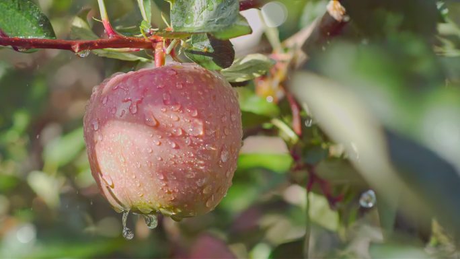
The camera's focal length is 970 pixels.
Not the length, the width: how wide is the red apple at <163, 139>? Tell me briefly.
Roughly 7.0 cm.
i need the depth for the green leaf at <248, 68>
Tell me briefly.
It's 49.3 cm away.
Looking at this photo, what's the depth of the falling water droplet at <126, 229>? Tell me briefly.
I'd say 49.1 cm.
